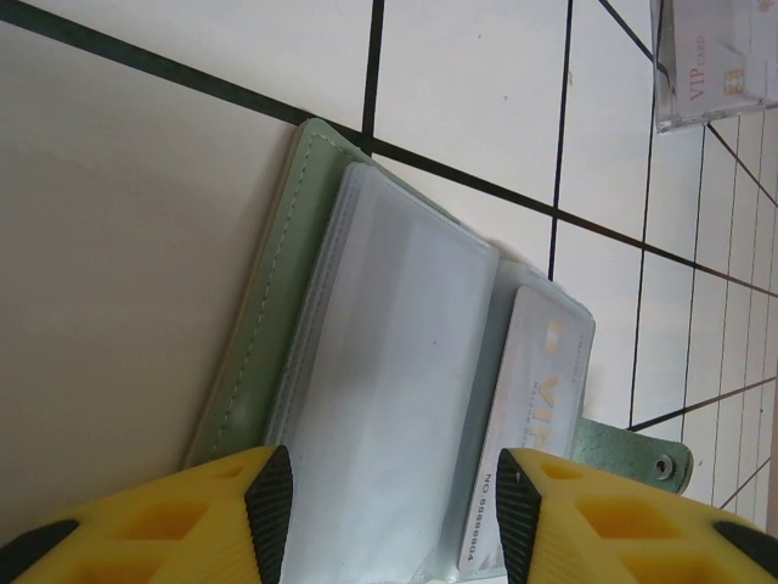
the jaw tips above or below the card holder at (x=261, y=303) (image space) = below
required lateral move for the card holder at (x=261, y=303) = left
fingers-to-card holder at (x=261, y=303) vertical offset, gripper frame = 3 cm up
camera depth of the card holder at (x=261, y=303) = 10 cm
